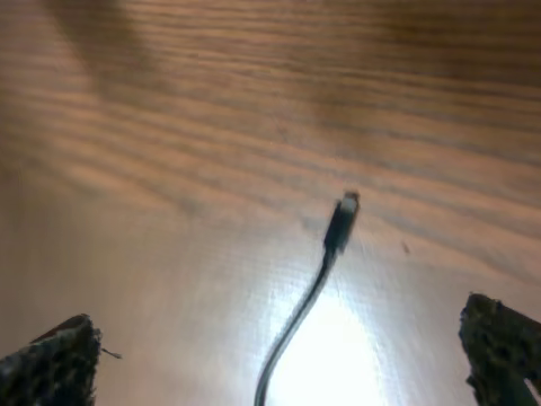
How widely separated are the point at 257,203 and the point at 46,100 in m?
0.171

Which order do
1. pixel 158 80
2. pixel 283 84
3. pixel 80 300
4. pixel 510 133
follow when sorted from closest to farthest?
pixel 510 133
pixel 283 84
pixel 158 80
pixel 80 300

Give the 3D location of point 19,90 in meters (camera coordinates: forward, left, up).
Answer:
(0.260, 0.181, 0.081)

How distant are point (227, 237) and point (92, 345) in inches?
5.21

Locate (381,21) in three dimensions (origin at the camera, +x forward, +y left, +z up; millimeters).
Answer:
(179, -55, 89)

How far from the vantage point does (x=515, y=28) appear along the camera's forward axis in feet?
0.530

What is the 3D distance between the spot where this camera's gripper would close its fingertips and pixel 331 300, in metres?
0.115

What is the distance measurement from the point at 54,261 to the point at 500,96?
0.298 meters

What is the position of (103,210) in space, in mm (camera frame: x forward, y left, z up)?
(248, 114, -5)

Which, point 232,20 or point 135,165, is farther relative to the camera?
point 135,165

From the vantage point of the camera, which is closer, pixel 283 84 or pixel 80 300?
pixel 283 84

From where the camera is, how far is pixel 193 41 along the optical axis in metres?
0.212

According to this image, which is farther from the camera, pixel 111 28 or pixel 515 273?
pixel 111 28

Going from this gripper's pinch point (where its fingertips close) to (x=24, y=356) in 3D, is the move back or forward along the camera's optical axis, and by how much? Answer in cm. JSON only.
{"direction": "back", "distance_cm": 2.5}

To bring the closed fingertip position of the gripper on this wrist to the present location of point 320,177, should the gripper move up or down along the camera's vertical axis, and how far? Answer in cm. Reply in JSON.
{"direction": "up", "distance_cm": 4.8}

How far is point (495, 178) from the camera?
170mm

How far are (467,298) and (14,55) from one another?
32.9cm

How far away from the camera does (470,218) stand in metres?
0.176

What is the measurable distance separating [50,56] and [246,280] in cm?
20.3

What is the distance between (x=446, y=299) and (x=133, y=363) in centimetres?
20.8

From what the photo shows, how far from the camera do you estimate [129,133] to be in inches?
9.19

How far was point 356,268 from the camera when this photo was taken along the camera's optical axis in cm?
19.7

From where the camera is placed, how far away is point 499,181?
0.557 feet

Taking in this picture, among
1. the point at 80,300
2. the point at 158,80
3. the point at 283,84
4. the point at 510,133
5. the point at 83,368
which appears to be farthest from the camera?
the point at 80,300

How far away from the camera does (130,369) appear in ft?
0.841

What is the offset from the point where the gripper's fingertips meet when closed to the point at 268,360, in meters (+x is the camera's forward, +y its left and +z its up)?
(0.125, 0.000, -0.060)

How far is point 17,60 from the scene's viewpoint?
25.7 cm
